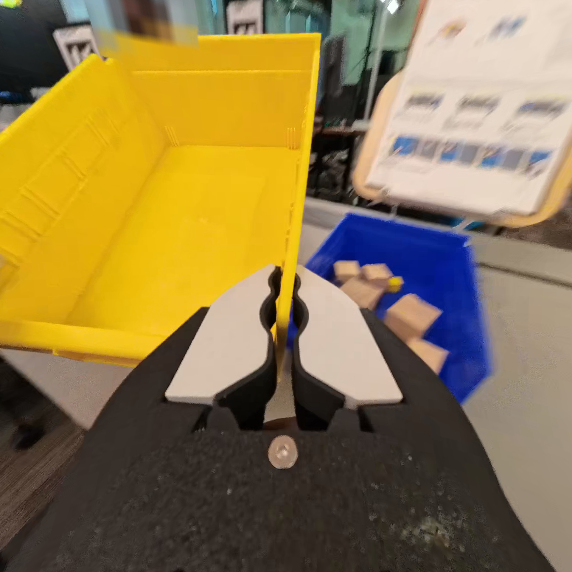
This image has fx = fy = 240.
Input: How far off is the grey table at (x=526, y=356) from whoever took this picture? [centimetres]
Output: 34.4 centimeters.
Input: Please tell me whether the surface at (x=452, y=48) or the surface at (x=382, y=67) is farther from the camera.
Output: The surface at (x=382, y=67).
Input: Which sits closer to the camera, the surface at (x=532, y=390) or the blue box at (x=433, y=263), in this frame?
Output: The surface at (x=532, y=390).
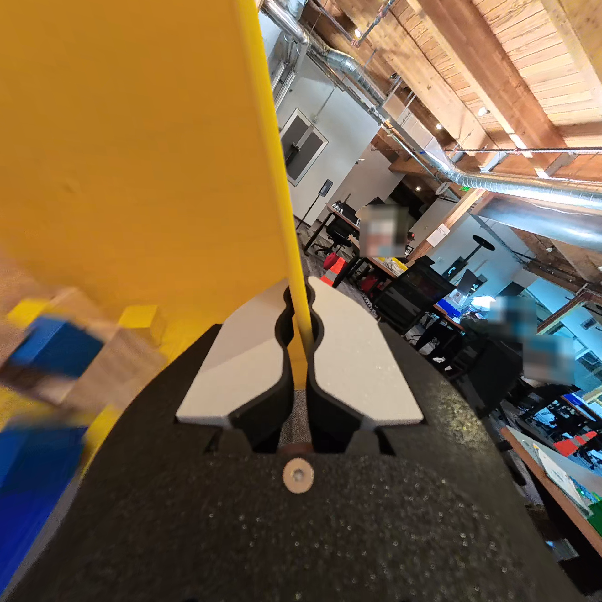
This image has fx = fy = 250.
Input: How far off is the timber plank ceiling at (x=508, y=58) from whoever took this picture? [centimetres]
Output: 306.5 centimeters.
Input: Please tell me whether the surface at (x=298, y=171) or the surface at (x=564, y=223) is farther from the camera.
Output: The surface at (x=564, y=223).
Input: Which sits closer to the camera, the surface at (x=203, y=530) or the surface at (x=59, y=471), in this frame?
Output: The surface at (x=203, y=530).
